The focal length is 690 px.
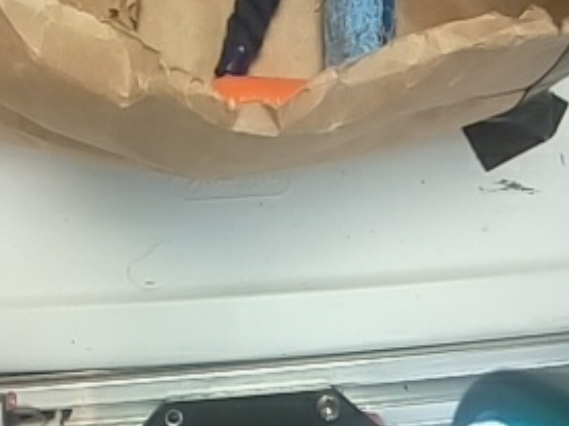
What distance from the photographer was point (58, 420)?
271 millimetres

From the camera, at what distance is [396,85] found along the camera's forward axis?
16.4cm

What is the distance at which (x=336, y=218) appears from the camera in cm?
28.9

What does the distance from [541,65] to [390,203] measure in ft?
0.376

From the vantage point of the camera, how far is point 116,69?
15.6cm

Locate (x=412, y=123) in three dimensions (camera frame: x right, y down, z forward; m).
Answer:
(0.034, -0.024, 0.188)

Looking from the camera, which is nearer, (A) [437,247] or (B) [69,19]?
(B) [69,19]

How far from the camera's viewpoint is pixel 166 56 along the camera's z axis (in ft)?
0.920

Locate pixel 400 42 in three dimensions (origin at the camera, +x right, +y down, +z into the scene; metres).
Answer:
(0.027, -0.039, 0.161)

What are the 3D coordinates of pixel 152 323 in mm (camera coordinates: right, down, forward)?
(-53, 46, 277)

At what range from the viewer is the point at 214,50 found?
0.933ft

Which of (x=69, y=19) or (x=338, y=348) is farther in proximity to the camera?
(x=338, y=348)

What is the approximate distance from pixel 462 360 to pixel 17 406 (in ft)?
0.604

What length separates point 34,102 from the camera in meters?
0.170

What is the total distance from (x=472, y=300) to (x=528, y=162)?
0.206 feet

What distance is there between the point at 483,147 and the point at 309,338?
0.352ft

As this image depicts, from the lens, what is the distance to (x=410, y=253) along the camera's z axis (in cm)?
29.3

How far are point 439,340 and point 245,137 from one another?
0.170 metres

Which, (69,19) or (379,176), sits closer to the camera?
(69,19)

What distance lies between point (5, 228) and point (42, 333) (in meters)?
0.046

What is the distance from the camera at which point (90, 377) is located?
0.895 feet
